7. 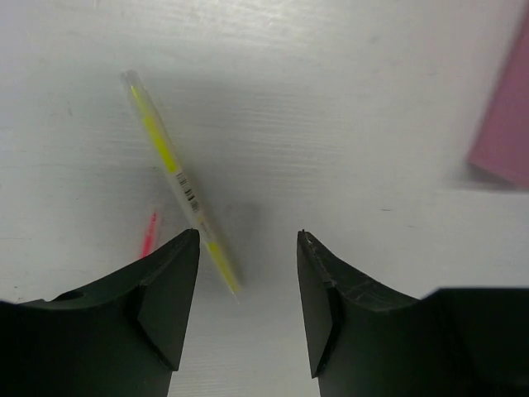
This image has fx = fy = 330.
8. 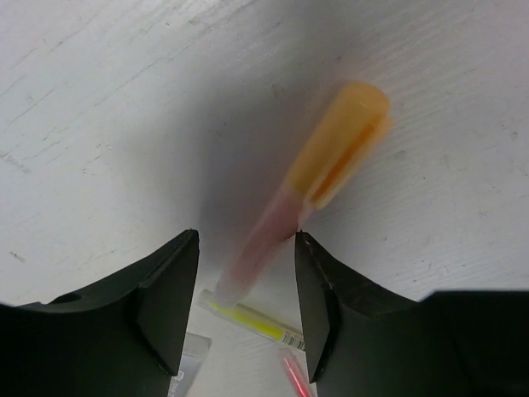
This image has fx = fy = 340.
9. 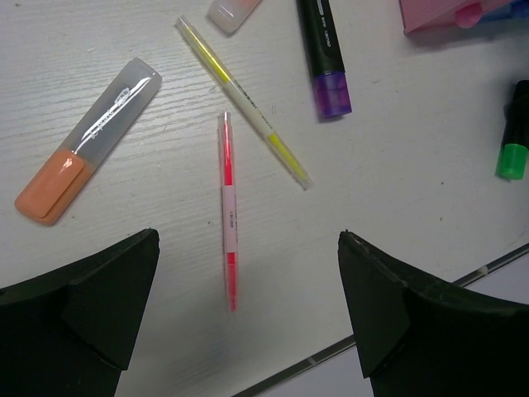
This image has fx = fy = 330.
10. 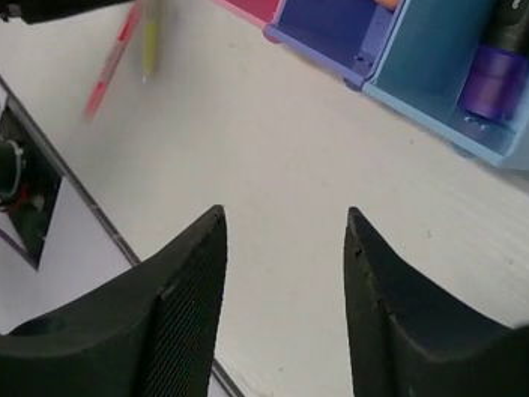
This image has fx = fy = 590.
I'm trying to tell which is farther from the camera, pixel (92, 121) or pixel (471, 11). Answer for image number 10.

Of pixel (92, 121) and pixel (471, 11), the camera is farther from pixel (92, 121).

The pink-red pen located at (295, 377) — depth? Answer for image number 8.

The distance from the camera to the pink-red pen located at (295, 377) comes out to 22.9 cm.

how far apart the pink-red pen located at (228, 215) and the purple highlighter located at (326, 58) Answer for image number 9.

The pink-red pen located at (228, 215) and the purple highlighter located at (326, 58) are 14.1 cm apart.

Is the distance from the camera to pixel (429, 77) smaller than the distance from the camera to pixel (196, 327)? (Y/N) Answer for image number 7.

Y

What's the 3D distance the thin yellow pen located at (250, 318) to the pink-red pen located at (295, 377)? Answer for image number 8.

The direct distance between the thin yellow pen located at (250, 318) and the pink-red pen located at (295, 377) works out to 7.1 cm.

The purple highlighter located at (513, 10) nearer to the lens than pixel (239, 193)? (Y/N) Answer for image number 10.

Y

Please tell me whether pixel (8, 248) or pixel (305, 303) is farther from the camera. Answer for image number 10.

Between pixel (8, 248) and pixel (305, 303), the more distant from the lens is pixel (8, 248).

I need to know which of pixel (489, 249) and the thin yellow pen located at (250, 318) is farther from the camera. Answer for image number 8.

Of pixel (489, 249) and the thin yellow pen located at (250, 318), the one with the larger depth is the thin yellow pen located at (250, 318).

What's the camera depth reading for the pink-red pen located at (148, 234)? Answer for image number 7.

Along the camera's viewing axis, the pink-red pen located at (148, 234) is 19.9 cm out.

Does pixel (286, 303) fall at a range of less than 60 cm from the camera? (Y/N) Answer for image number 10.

Y

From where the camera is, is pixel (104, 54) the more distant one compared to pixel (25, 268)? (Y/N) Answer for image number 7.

N

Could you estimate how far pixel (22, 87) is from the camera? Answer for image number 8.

Pixel (22, 87) is at a depth of 12.2 cm.

